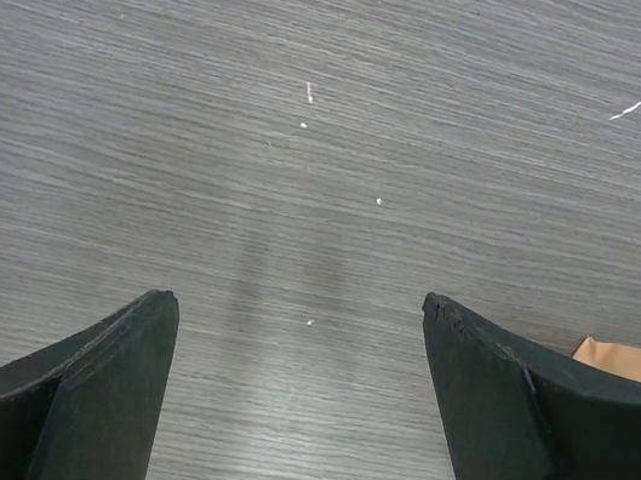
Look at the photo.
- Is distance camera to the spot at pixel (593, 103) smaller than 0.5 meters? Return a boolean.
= True
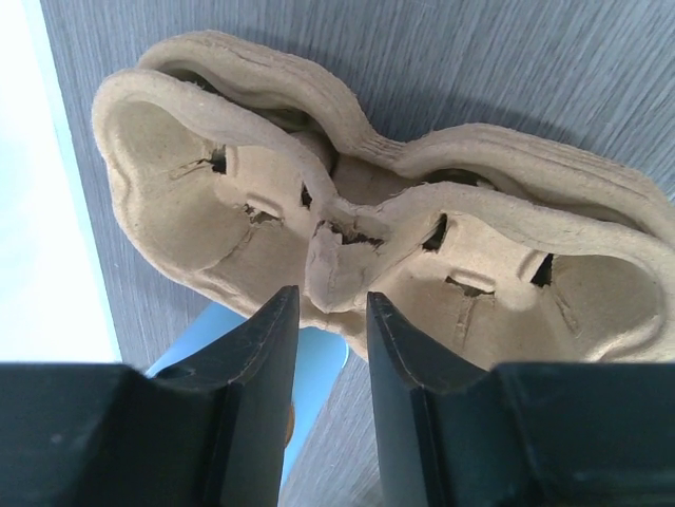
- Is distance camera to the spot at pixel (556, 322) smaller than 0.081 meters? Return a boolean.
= False
